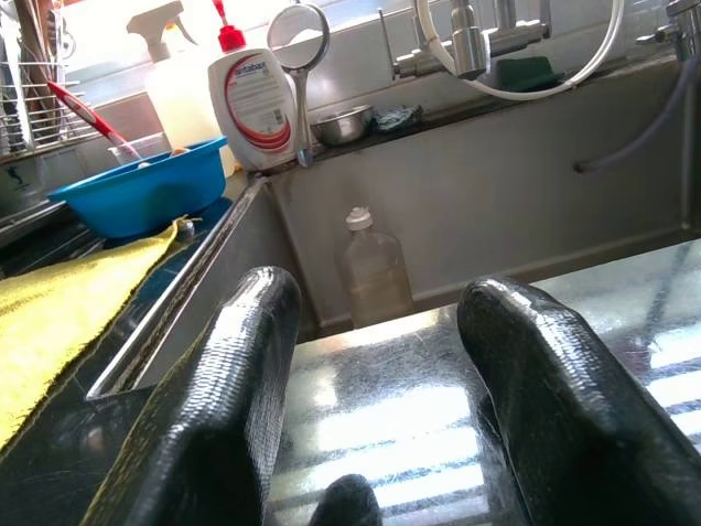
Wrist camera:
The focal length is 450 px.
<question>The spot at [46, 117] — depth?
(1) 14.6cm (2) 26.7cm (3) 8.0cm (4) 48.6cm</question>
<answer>4</answer>
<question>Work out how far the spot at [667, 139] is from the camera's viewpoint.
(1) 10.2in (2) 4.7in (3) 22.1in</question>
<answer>3</answer>
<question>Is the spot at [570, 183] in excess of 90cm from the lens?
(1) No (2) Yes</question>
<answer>1</answer>
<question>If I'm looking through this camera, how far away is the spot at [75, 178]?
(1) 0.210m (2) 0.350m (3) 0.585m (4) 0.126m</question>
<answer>3</answer>
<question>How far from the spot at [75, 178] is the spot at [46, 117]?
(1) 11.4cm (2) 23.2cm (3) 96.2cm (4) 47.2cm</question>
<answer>1</answer>
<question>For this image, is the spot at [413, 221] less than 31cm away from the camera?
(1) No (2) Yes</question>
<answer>1</answer>
